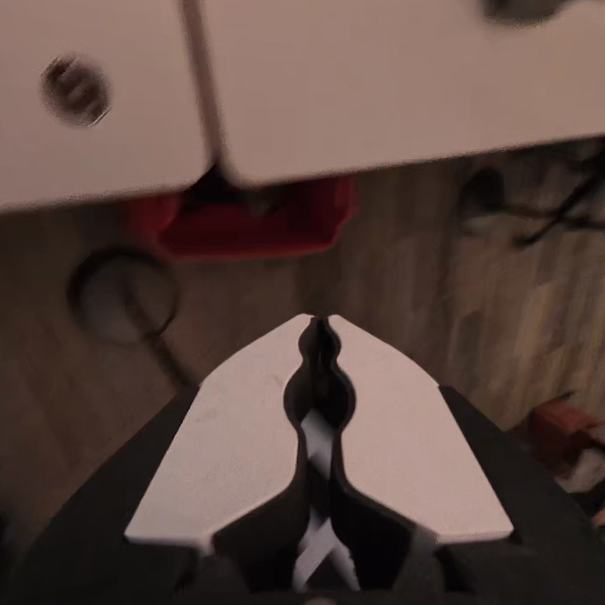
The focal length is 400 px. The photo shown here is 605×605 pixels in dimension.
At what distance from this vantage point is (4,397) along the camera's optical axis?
3.202 feet

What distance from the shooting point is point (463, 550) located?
5.7 cm

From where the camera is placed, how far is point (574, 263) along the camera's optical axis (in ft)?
6.697

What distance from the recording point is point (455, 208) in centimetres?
148.5

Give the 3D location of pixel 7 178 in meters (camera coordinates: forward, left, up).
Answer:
(0.269, 0.179, 0.073)

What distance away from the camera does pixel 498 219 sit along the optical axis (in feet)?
5.252

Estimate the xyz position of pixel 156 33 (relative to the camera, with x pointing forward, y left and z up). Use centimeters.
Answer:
(28.7, 9.2, 16.9)

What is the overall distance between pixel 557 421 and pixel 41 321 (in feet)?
8.620

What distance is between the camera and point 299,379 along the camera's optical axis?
0.322ft

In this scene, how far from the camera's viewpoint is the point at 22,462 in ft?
3.430

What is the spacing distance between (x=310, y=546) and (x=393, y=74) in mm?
437

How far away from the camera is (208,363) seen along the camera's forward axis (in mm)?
1203

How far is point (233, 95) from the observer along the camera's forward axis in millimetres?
348

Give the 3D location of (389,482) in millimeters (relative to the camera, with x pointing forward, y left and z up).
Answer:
(69, -16, -33)
